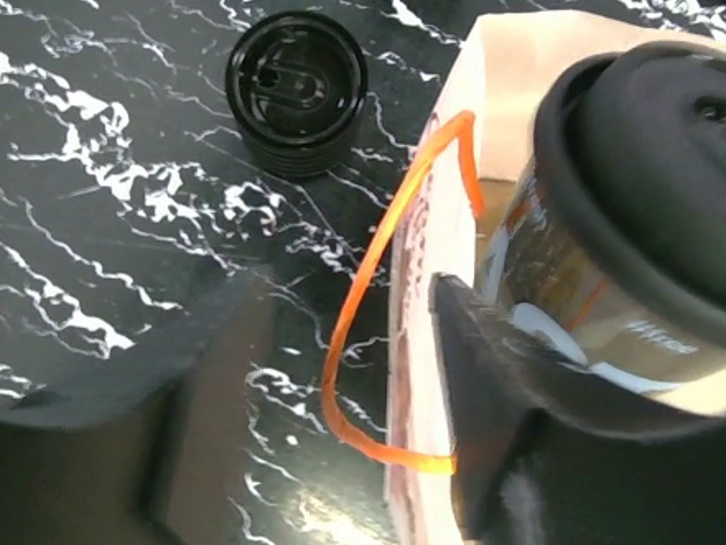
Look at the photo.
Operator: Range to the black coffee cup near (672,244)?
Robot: 13.2 cm
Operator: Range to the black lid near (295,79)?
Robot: 41.6 cm
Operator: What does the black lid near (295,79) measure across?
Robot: 8.5 cm
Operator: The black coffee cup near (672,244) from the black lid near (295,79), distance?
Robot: 31.5 cm
